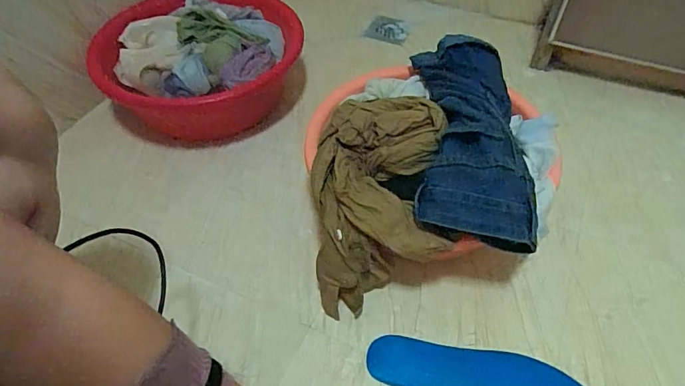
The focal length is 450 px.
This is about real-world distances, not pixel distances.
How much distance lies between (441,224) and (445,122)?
135 mm

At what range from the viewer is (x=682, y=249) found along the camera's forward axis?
63.4 centimetres

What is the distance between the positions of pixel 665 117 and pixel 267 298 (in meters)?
0.754

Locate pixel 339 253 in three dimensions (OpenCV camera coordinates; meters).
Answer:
(-0.004, 0.073, 0.539)

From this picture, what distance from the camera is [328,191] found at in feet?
1.785

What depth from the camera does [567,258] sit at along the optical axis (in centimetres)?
63.9

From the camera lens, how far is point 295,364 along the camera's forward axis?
1.828ft

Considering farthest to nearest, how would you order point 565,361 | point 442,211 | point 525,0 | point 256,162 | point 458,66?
point 525,0, point 256,162, point 458,66, point 565,361, point 442,211

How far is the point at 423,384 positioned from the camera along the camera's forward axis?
0.541 metres

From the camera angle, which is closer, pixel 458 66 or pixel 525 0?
pixel 458 66

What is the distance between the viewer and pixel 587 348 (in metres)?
0.560

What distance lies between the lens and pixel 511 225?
482 mm

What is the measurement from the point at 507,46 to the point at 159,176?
2.421 ft

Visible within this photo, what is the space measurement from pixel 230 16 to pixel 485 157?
1.942 ft

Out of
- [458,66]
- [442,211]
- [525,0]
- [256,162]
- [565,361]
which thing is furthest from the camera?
[525,0]

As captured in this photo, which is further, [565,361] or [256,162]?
[256,162]

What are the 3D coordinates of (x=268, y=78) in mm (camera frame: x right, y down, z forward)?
(-119, -183, 722)

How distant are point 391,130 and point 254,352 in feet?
1.074

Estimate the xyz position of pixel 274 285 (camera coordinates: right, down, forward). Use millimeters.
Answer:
(-94, 129, 626)

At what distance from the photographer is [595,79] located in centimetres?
87.0

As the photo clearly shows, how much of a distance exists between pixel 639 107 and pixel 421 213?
582 mm

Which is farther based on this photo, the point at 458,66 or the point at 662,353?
the point at 458,66

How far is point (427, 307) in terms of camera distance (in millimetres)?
601
